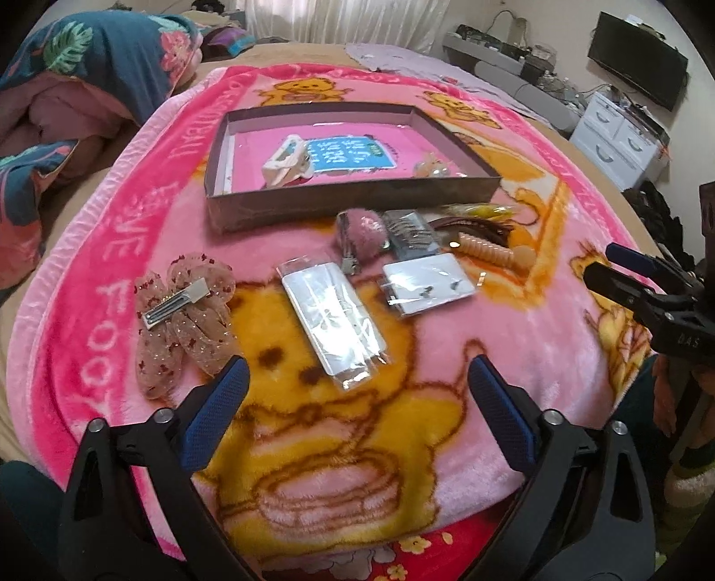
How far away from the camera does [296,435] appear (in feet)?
0.439

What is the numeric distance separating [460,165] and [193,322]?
353mm

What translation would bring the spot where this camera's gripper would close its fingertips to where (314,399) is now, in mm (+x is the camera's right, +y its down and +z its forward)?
(-24, 30, 14)

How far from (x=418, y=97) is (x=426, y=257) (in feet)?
1.807

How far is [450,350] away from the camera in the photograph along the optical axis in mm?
171

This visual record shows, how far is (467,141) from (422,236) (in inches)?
13.39

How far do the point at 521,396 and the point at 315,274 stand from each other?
0.138m

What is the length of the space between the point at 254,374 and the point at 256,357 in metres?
0.011

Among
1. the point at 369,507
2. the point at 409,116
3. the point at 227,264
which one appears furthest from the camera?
the point at 409,116

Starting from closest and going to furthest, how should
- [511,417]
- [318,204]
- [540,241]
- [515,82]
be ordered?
[511,417]
[318,204]
[540,241]
[515,82]

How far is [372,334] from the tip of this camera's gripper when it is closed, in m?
0.034

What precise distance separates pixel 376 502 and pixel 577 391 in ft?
0.651

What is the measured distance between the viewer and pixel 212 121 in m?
0.352

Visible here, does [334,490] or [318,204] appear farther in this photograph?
[318,204]

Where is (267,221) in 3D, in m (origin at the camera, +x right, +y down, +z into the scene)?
(-0.076, -0.053, 0.219)

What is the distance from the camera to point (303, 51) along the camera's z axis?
2.928ft

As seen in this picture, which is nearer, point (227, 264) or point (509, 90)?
point (227, 264)

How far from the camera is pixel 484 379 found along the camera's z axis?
92 mm

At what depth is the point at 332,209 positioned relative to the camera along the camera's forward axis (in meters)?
0.231

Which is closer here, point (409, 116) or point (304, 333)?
point (304, 333)

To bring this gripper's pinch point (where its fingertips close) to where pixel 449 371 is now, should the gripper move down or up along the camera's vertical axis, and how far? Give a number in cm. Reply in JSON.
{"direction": "down", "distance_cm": 2.0}

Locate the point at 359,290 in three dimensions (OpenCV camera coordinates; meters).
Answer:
(0.002, 0.004, 0.196)

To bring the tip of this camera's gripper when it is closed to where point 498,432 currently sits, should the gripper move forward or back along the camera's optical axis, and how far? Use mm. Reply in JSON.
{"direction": "back", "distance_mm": 54}

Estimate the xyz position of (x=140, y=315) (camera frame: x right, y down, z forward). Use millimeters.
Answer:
(-139, 20, 137)

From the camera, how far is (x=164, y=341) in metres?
0.128

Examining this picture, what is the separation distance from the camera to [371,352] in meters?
0.157

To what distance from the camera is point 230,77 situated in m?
0.455
